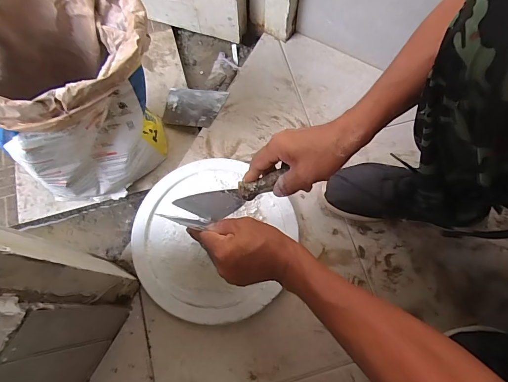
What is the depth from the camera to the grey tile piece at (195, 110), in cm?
74.2
